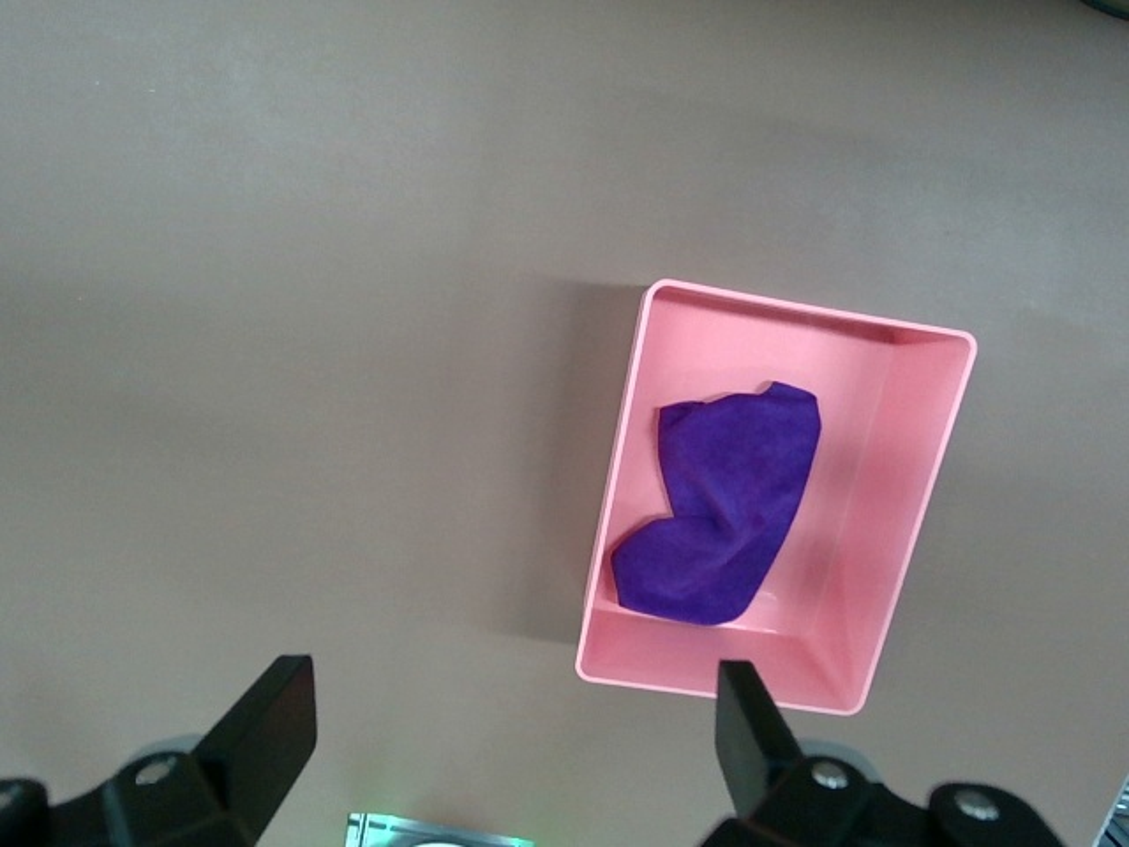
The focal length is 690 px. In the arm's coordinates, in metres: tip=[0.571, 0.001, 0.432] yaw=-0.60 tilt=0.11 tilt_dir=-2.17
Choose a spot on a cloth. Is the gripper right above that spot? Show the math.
Cloth: pixel (738, 450)
Spot straight below the gripper: (550, 382)
Gap right in the image ≈ 0.156 m
Gap up in the image ≈ -0.057 m
Image right, in the arm's axes = (cos(yaw), sin(yaw)) = (cos(-0.60), sin(-0.60)) = (0.825, -0.565)
Image up, in the arm's axes = (-sin(yaw), cos(yaw)) = (0.565, 0.825)
Move = gap right × image right + gap up × image up = 0.156 × (0.825, -0.565) + (-0.057) × (0.565, 0.825) = (0.096, -0.135) m
Goal = tip + move = (0.571, 0.001) + (0.096, -0.135) = (0.667, -0.134) m
Length of the move = √(0.096² + (-0.135)²) = 0.166 m
Lined up (within 0.02 m)? 0.166 ≥ 0.02, so no
